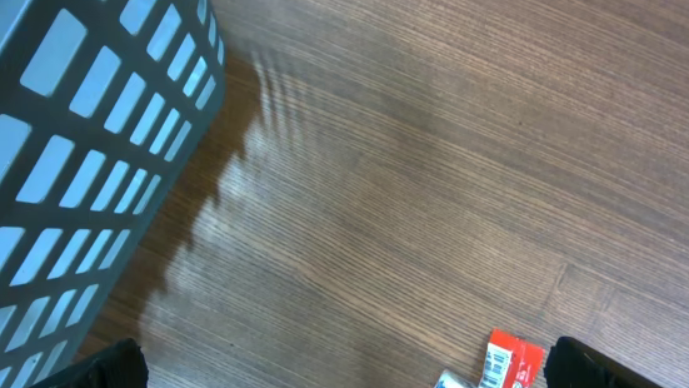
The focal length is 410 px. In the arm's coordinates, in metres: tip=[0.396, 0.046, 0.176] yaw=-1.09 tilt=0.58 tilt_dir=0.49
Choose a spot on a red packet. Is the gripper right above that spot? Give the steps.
Red packet: at (513, 364)
Spot straight below the gripper: (349, 300)
Gap right in the picture ≈ 0.111 m
Gap up in the picture ≈ -0.042 m
Picture right, in the arm's axes = (cos(yaw), sin(yaw)) = (cos(-1.09), sin(-1.09)) = (0.462, -0.887)
Picture up, in the arm's axes = (-sin(yaw), cos(yaw)) = (0.887, 0.462)
Move = gap right × picture right + gap up × picture up = 0.111 × (0.462, -0.887) + (-0.042) × (0.887, 0.462) = (0.014, -0.118) m
Goal = tip + move = (0.396, 0.046) + (0.014, -0.118) = (0.410, -0.072) m
Distance to move = √(0.014² + (-0.118)²) = 0.119 m
Lined up (within 0.02 m)? 0.119 ≥ 0.02, so no
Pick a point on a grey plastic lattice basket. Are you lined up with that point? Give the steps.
Grey plastic lattice basket: at (85, 68)
Spot straight below the gripper: (349, 300)
Gap right in the picture ≈ -0.091 m
Gap up in the picture ≈ 0.089 m
Picture right, in the arm's axes = (cos(yaw), sin(yaw)) = (cos(-1.09), sin(-1.09)) = (0.462, -0.887)
Picture up, in the arm's axes = (-sin(yaw), cos(yaw)) = (0.887, 0.462)
Move = gap right × picture right + gap up × picture up = -0.091 × (0.462, -0.887) + 0.089 × (0.887, 0.462) = (0.037, 0.122) m
Goal = tip + move = (0.396, 0.046) + (0.037, 0.122) = (0.433, 0.168) m
Distance to move = √(0.037² + 0.122²) = 0.127 m
Lined up (within 0.02 m)? 0.127 ≥ 0.02, so no
